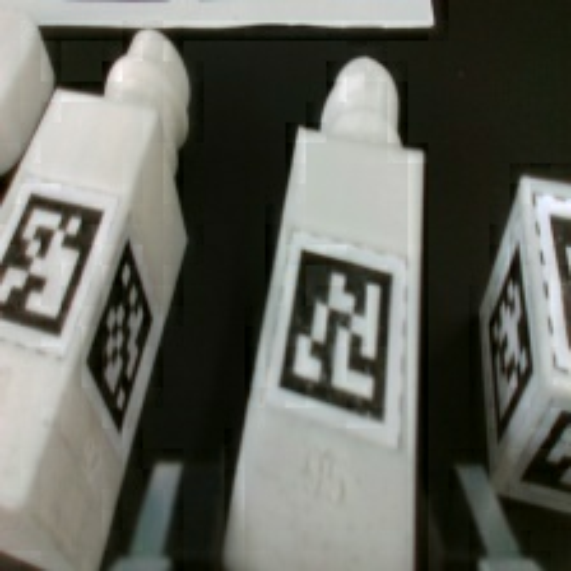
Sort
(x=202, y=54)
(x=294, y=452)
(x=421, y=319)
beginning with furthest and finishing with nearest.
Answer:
(x=202, y=54)
(x=421, y=319)
(x=294, y=452)

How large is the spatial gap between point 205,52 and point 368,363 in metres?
0.115

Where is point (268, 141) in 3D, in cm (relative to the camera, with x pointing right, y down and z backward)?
(-0.7, -2.8, -14.2)

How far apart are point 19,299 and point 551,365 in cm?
10.8

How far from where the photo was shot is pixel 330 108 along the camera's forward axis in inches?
4.45

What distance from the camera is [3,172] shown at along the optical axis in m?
0.129

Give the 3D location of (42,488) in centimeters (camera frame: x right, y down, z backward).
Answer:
(-4.7, 2.2, -7.7)

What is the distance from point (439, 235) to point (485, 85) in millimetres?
46

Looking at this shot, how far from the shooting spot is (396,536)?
0.214 ft

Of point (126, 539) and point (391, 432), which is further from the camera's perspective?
point (126, 539)

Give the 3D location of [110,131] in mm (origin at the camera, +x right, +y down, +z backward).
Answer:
(-46, -21, -103)

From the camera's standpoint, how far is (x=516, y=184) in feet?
0.424

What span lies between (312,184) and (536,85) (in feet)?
0.335

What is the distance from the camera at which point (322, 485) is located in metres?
0.066

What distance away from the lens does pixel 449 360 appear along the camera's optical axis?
10.9 centimetres

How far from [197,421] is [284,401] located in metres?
0.043

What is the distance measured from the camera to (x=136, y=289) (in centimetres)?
10.3

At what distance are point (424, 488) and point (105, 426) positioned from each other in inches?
2.99

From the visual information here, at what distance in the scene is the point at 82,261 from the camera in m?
0.090

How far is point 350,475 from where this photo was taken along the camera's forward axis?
0.068 metres

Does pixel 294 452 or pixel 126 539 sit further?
pixel 126 539

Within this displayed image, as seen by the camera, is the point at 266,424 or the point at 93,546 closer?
the point at 266,424

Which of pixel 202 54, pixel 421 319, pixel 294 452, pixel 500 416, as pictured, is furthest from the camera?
pixel 202 54
